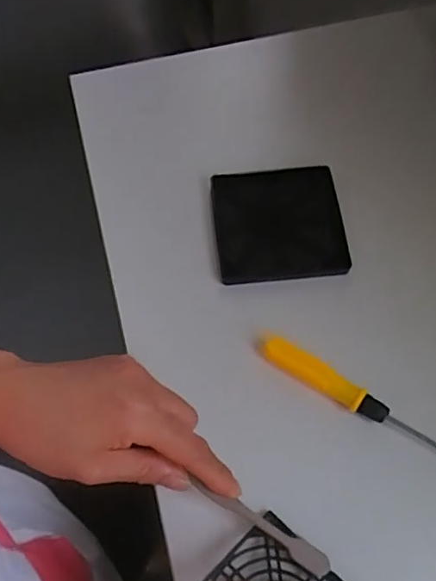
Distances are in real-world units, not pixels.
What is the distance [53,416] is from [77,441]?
0.020 metres

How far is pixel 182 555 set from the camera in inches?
12.67

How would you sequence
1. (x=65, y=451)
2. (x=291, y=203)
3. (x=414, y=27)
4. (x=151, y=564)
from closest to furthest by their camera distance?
(x=65, y=451), (x=291, y=203), (x=414, y=27), (x=151, y=564)

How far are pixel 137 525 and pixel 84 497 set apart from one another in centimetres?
6.8

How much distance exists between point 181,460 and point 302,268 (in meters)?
0.178

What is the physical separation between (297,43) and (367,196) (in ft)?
0.617

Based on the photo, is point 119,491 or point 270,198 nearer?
point 270,198

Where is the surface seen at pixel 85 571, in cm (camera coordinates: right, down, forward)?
(-10.7, 22.7, 42.2)

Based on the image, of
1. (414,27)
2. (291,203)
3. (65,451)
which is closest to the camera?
(65,451)

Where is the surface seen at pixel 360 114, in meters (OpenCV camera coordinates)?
(0.149, -0.183, 0.588)

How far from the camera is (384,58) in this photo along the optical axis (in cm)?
54.6

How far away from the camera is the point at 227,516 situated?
0.329 m

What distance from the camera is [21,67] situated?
5.363 feet

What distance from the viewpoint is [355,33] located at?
0.526 meters

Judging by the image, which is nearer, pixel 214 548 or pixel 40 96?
pixel 214 548

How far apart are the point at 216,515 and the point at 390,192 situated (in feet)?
1.411

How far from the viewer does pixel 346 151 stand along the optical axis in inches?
24.03

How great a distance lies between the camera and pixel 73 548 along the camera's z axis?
1.383 feet

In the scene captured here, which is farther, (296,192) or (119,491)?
(119,491)

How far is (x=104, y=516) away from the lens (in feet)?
1.976

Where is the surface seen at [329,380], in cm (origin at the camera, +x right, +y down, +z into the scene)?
(7.4, 6.0, 35.8)

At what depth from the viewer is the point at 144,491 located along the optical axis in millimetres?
604

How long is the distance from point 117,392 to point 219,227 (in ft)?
0.605
